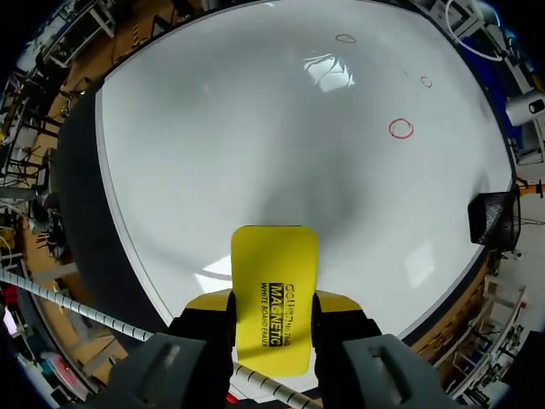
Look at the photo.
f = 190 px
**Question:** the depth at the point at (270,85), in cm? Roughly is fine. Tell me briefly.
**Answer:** 18 centimeters, roughly.

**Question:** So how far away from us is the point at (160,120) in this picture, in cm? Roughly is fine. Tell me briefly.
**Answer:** Depth: 18 centimeters.

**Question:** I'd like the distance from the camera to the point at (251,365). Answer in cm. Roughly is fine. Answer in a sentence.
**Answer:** The depth is 9 centimeters.

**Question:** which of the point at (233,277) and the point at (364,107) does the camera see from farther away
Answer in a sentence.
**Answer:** It would be the point at (364,107).

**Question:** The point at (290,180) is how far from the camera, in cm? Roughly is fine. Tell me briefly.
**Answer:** Approximately 18 centimeters.

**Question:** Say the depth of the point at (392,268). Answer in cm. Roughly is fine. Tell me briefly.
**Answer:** Roughly 18 centimeters from the viewpoint.

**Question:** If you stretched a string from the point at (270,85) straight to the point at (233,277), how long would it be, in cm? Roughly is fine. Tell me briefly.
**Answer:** Estimated: 19 centimeters.

